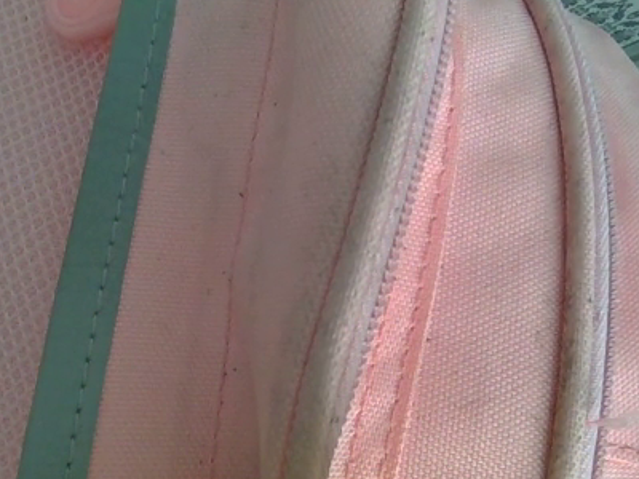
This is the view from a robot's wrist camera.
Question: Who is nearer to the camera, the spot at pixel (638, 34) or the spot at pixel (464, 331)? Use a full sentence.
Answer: When the spot at pixel (638, 34) and the spot at pixel (464, 331) are compared by distance to the camera, the closer is the spot at pixel (464, 331).

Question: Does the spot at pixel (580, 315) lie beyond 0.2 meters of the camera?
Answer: no

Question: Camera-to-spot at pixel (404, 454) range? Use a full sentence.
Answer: Measured from the camera, the spot at pixel (404, 454) is 0.10 meters away.

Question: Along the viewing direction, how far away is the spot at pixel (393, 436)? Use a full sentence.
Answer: From the lens, the spot at pixel (393, 436) is about 0.10 meters away.

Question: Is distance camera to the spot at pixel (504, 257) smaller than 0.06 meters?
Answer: no

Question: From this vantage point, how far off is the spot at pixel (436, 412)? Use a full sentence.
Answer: The image puts the spot at pixel (436, 412) at a depth of 0.10 meters.

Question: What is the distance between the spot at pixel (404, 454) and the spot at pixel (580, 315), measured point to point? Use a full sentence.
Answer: A straight line from the spot at pixel (404, 454) to the spot at pixel (580, 315) would be 0.04 meters long.

